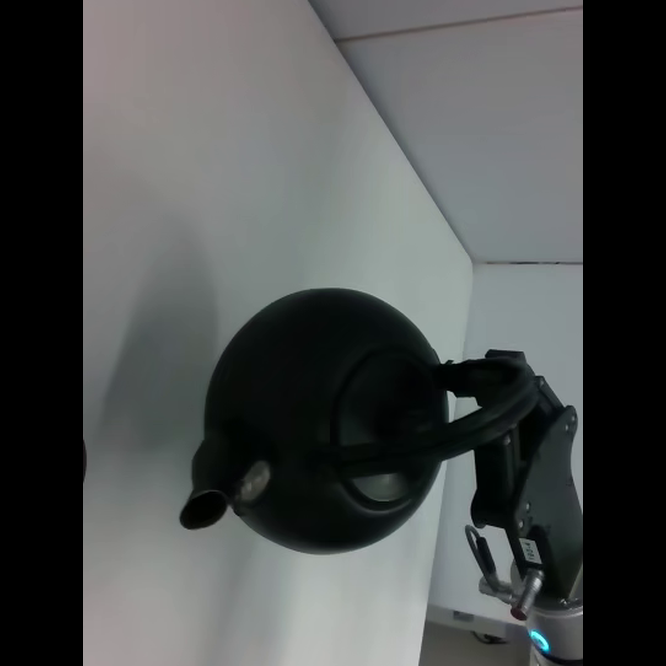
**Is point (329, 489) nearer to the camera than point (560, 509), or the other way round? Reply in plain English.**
It's point (329, 489).

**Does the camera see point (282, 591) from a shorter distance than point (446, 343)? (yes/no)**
Yes.

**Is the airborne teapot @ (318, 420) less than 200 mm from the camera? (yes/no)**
No.

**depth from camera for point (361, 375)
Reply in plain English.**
330 mm or so.

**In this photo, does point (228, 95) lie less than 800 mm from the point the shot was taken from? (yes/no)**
Yes.

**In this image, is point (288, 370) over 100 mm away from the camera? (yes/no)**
Yes.

